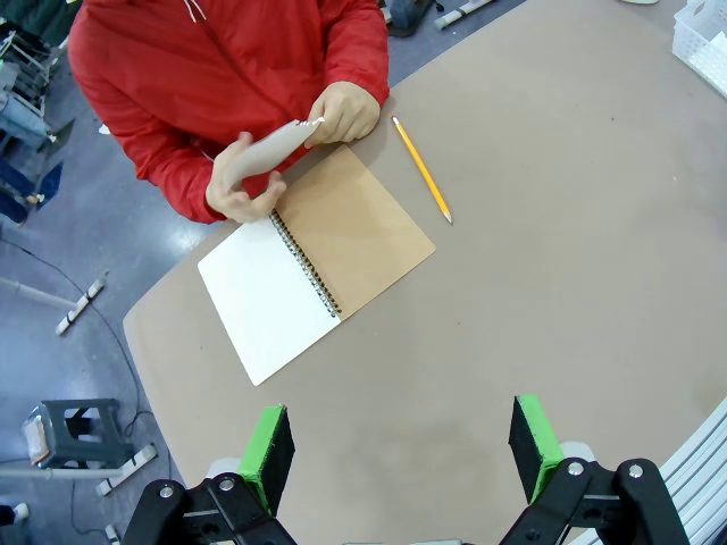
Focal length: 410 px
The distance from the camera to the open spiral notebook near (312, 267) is 51.1cm.
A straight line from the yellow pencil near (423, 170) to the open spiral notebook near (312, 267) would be 18.3cm long.
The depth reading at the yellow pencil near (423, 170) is 49.5cm.
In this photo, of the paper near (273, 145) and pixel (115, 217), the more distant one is pixel (115, 217).
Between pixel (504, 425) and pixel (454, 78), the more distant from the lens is pixel (454, 78).
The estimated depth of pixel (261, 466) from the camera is 10.5cm.
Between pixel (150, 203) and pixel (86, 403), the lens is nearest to pixel (86, 403).
